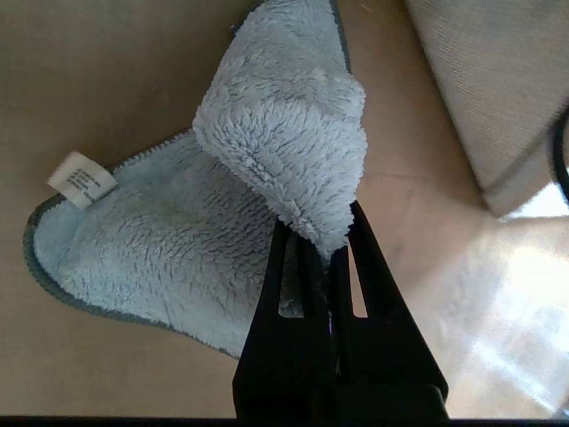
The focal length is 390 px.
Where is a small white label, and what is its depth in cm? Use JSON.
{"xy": [82, 179], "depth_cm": 17.9}
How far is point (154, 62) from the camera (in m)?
0.197
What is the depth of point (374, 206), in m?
0.330
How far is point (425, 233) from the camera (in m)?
0.386
